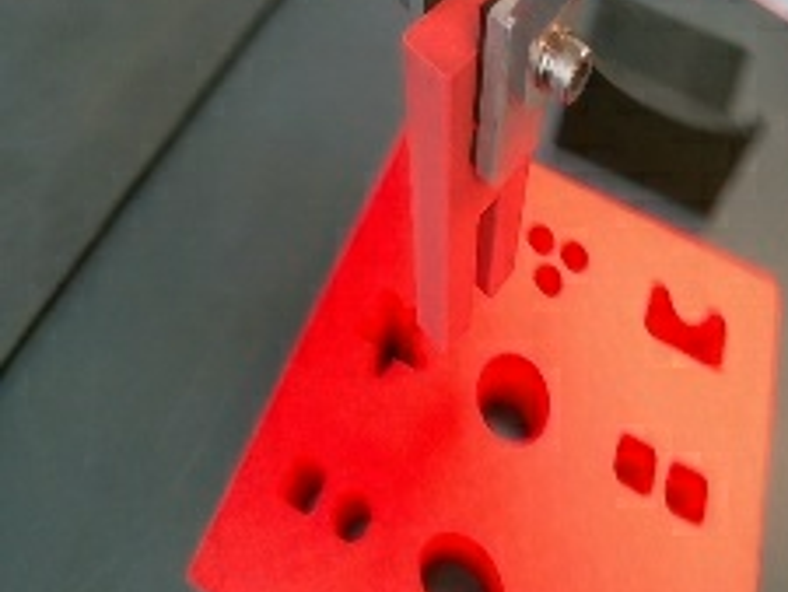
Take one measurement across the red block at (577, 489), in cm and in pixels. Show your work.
Physical size ≈ 22.8 cm
Edge pixels: (295, 355), (757, 575)
Size in pixels = √((757 - 295)² + (575 - 355)²) = 512 px
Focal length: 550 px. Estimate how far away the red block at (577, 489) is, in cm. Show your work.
Distance from the camera = focal length · physical size / size in pixels = 550 · 22.8 / 512 = 24.5 cm
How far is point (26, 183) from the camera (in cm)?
32.4
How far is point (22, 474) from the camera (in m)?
0.294
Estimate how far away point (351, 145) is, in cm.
40.0
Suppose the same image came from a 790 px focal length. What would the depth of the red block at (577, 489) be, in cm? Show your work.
Distance from the camera = focal length · physical size / size in pixels = 790 · 22.8 / 512 = 35.2 cm
